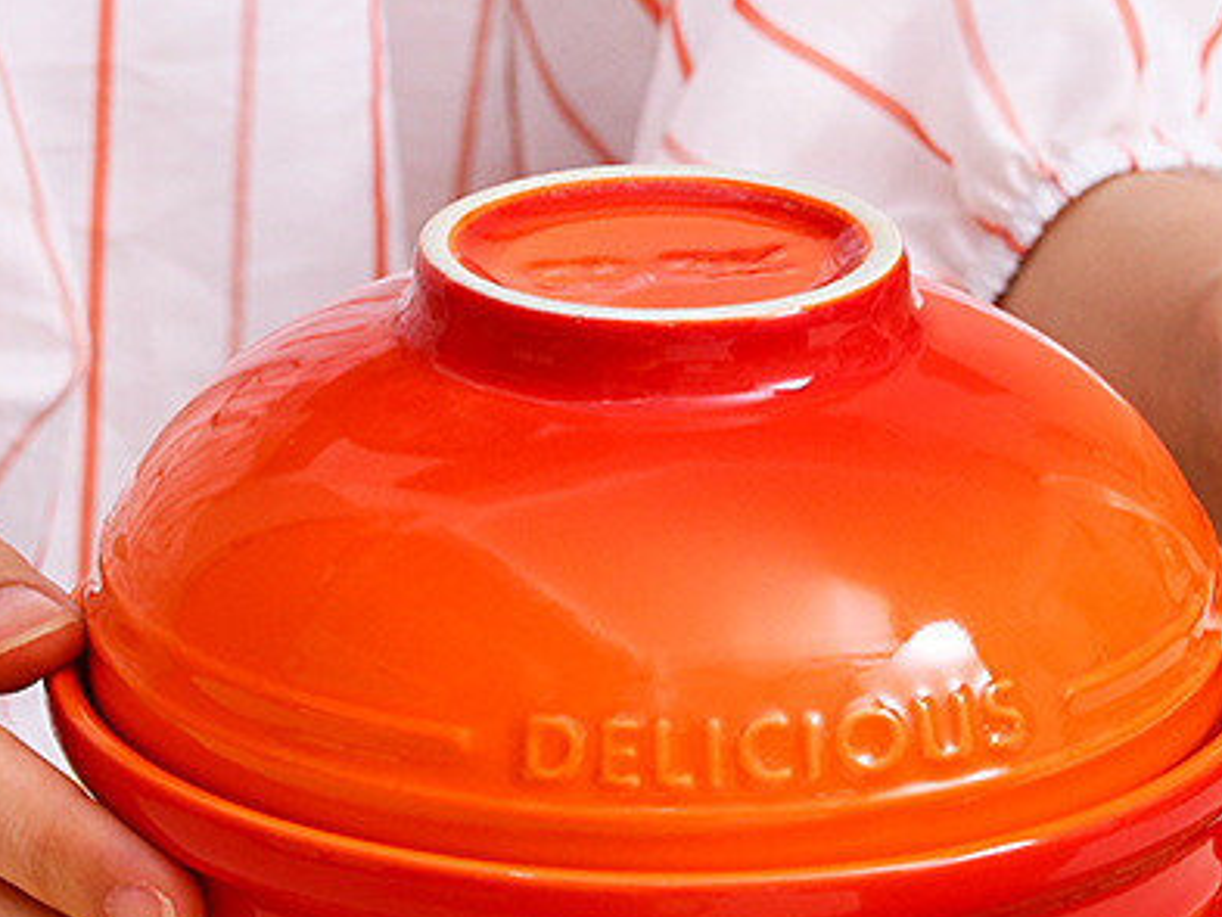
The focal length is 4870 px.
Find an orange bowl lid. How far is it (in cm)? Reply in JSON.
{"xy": [657, 551], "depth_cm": 54.6}
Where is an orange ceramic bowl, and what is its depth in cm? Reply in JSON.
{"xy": [713, 806], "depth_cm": 54.0}
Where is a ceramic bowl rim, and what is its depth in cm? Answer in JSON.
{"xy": [757, 887], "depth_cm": 53.6}
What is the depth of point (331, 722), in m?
0.550
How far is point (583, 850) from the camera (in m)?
0.540
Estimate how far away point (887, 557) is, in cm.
55.0
